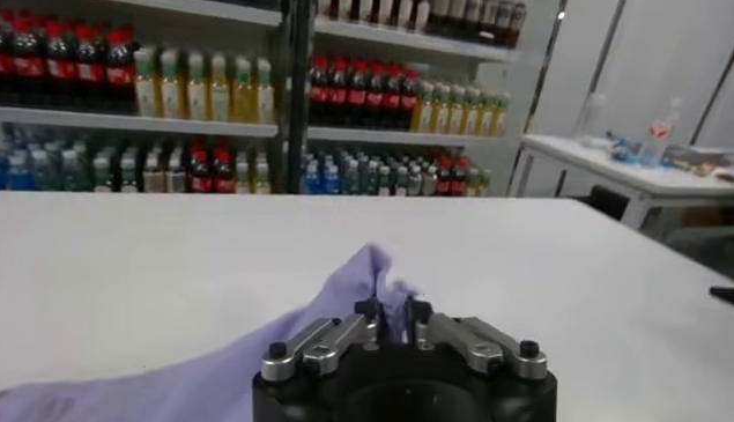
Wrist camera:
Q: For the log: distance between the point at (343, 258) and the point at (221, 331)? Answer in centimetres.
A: 17.6 centimetres
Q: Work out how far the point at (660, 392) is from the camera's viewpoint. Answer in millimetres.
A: 339 millimetres
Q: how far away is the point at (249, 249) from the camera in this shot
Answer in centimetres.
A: 45.8 centimetres
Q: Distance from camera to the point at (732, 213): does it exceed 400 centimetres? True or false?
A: False
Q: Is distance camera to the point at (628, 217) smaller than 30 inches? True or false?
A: False
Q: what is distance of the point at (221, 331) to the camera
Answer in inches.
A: 13.0 inches
